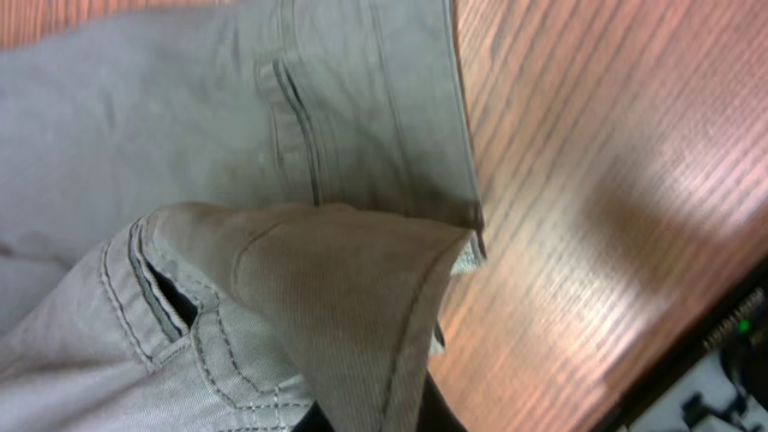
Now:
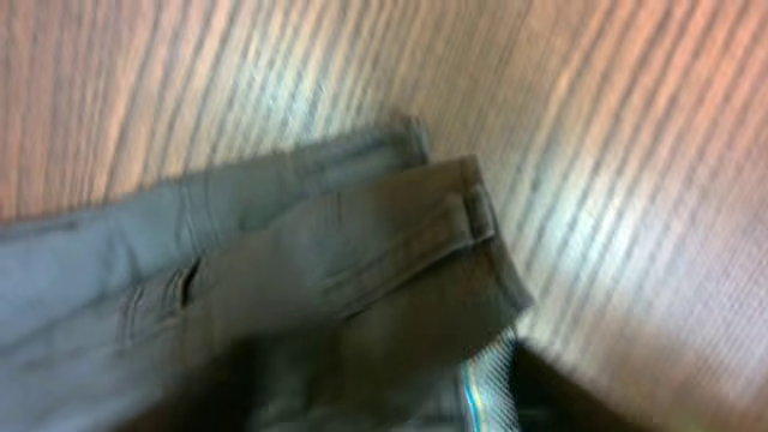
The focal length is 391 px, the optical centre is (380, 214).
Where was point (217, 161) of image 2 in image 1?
out of view
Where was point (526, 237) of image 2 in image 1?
[530, 17]
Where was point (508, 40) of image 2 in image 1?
out of view
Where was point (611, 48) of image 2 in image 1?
out of view
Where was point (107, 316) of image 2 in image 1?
[220, 49]
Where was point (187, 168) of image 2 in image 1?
out of view
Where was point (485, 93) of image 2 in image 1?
out of view
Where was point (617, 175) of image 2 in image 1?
out of view
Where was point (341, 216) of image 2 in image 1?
out of view
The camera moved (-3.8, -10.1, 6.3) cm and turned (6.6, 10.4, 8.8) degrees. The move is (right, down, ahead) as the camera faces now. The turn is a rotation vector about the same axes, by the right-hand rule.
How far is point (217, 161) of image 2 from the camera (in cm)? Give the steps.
Same point in image 1: out of view, so can't triangulate
Depth ≈ 16.2 cm
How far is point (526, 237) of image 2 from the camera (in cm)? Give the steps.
Same point in image 1: (530, 17)
Lens distortion: small
Without the rotation = (530, 17) rotated by (-6.6, -10.4, -8.8) degrees = (423, 64)
Parallax in y = 64 − 237 = -173 px
Pixels from centre = 64 − 214 = -150 px
Depth = (focal length × move down − pixels from centre × move ahead) / parallax = (391 × (-10.1) − (-150) × 6.3) / (-173) = (-3949.1 − (-945)) / (-173) = -3004.1 / (-173) = 17.4 cm
